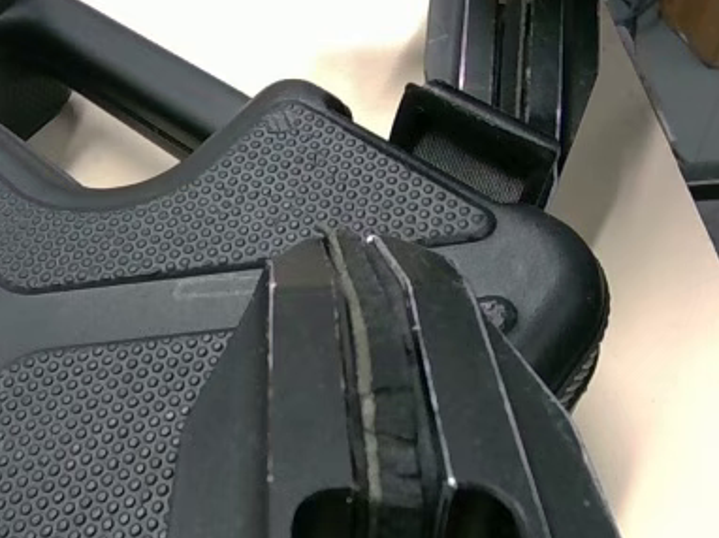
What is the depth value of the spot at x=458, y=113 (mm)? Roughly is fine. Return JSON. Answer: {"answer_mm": 135}
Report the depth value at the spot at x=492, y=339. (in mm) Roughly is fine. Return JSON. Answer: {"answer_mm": 71}
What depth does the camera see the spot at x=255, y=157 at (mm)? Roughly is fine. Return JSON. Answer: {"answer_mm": 122}
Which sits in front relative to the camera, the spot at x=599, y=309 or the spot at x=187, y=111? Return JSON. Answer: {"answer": "spot at x=599, y=309"}
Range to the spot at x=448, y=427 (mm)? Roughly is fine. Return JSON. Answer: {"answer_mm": 60}
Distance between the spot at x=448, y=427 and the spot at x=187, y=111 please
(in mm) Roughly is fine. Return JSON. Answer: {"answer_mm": 129}
